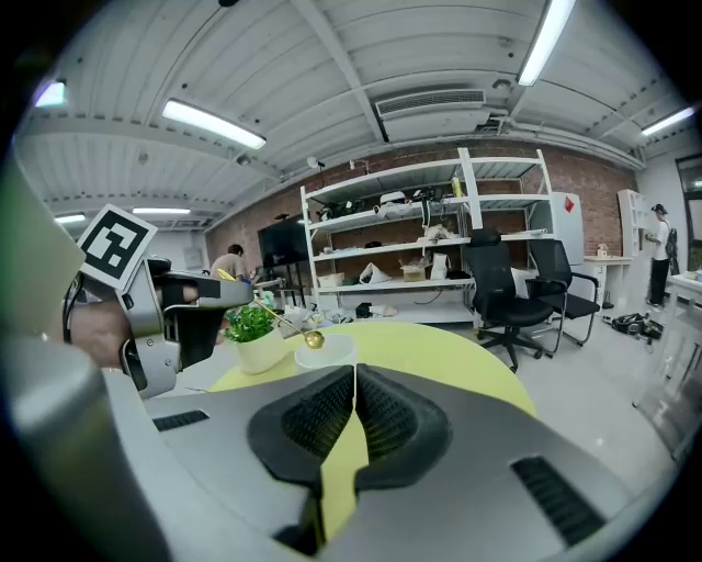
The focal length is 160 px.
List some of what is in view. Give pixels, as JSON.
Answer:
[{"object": "spoon", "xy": [313, 339]}]

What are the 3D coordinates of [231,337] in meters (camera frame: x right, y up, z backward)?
(-0.280, -0.126, -0.318)

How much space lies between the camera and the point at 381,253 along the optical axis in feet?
8.59

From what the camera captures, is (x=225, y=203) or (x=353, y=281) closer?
(x=353, y=281)

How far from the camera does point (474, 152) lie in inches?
72.78

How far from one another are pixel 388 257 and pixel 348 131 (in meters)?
2.22

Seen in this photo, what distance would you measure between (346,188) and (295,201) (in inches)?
58.44

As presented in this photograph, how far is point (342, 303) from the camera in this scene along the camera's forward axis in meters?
3.00

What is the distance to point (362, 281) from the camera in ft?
7.17

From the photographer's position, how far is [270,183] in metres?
3.09

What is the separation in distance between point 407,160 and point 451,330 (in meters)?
2.60

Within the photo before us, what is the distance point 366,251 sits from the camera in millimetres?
2033

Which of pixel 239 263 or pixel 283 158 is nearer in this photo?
pixel 239 263

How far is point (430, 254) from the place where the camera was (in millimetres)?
2023

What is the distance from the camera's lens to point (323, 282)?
7.711 feet

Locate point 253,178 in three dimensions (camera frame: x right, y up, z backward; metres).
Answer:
(-2.166, 2.233, -2.910)

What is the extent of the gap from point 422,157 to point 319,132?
1695mm

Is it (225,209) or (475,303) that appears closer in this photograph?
(475,303)
